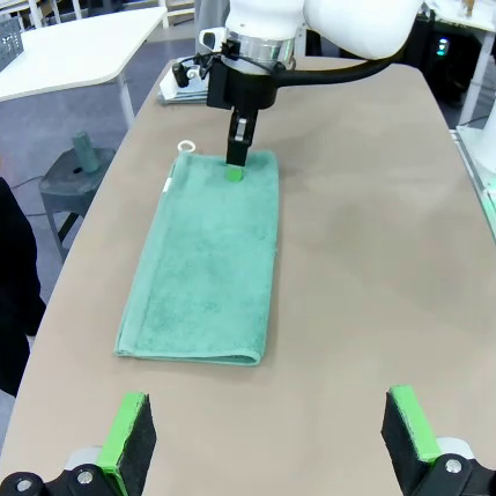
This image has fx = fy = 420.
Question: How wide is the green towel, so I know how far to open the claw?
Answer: 0.172m

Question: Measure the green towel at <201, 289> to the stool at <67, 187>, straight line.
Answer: 1.085m

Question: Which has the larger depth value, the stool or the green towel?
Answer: The stool

